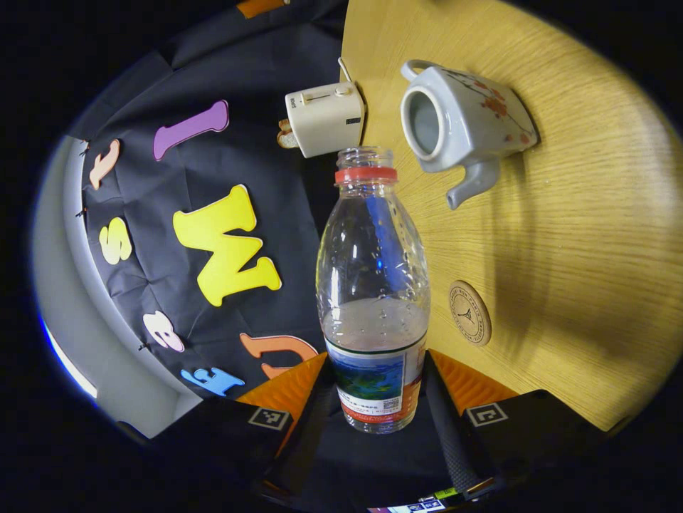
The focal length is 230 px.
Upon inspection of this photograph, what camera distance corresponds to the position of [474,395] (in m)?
0.071

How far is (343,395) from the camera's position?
11.4cm

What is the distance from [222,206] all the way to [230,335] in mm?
497

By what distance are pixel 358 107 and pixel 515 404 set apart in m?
0.494

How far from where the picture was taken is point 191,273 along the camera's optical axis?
665mm

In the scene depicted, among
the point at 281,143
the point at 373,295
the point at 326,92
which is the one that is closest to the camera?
the point at 373,295

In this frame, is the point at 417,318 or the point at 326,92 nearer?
the point at 417,318

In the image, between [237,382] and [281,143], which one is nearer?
[281,143]

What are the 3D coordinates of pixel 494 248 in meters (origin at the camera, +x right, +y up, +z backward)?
(0.136, 0.009, -0.172)

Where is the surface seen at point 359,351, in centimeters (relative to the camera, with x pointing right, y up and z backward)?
(0.7, -5.0, -9.7)

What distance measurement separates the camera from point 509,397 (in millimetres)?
60

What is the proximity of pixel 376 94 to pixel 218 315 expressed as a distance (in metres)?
0.834

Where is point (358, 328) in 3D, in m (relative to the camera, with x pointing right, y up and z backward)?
(0.007, -0.036, -0.096)

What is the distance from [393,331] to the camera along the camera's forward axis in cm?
9.4

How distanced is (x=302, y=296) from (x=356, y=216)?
59.6cm

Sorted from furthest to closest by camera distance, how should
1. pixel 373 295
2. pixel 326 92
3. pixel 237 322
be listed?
pixel 237 322 > pixel 326 92 > pixel 373 295

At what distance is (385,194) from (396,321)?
0.214 feet

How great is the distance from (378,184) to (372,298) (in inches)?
2.23

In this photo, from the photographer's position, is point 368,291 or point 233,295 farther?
point 233,295

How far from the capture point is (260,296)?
67.1 centimetres

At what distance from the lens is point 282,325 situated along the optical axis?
0.681 metres

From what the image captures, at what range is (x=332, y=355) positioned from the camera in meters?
0.109

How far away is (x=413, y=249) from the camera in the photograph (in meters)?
0.099
